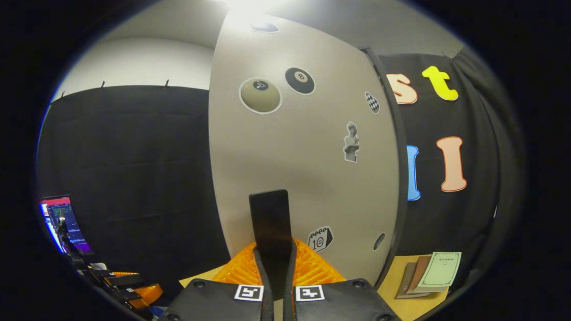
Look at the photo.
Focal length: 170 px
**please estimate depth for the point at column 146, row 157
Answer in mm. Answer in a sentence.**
The estimated depth of the point at column 146, row 157 from the camera is 848 millimeters.

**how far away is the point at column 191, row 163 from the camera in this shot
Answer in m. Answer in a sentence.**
In this image, the depth of the point at column 191, row 163 is roughly 1.17 meters.

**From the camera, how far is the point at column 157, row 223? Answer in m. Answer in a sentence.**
Relative to the camera, the point at column 157, row 223 sits at a depth of 0.82 meters.

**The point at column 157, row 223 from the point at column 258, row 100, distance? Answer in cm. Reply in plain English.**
Straight-line distance, the point at column 157, row 223 to the point at column 258, row 100: 125 centimeters.

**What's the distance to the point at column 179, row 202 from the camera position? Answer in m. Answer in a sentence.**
The point at column 179, row 202 lies at roughly 1.02 meters from the camera.

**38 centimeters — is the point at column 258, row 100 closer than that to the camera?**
yes

